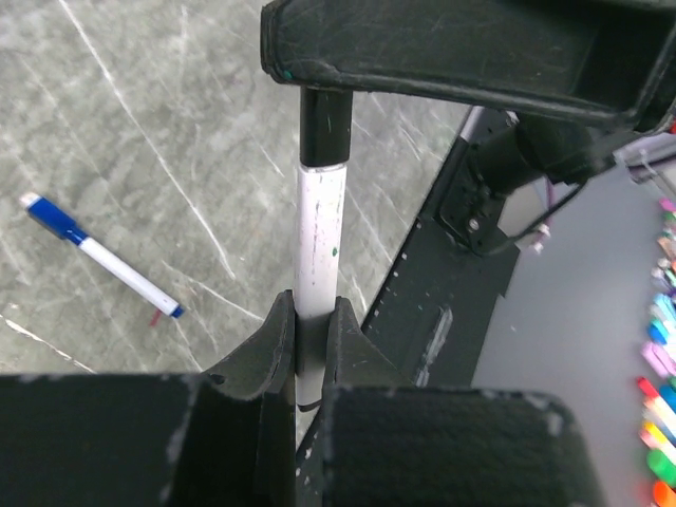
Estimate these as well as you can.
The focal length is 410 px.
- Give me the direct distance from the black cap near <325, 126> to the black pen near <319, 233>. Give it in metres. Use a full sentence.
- The Euclidean distance from the black cap near <325, 126> to the black pen near <319, 233> measures 0.03 m.
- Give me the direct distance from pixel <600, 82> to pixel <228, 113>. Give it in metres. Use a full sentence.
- The Euclidean distance from pixel <600, 82> to pixel <228, 113> measures 0.28 m.
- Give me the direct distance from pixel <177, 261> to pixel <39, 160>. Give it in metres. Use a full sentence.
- The Euclidean distance from pixel <177, 261> to pixel <39, 160> measures 0.10 m.
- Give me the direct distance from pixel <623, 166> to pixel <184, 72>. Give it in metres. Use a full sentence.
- The Euclidean distance from pixel <623, 166> to pixel <184, 72> measures 0.64 m.
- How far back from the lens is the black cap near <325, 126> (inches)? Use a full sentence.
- The black cap near <325, 126> is at a depth of 4 in.
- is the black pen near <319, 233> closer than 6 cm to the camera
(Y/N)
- N
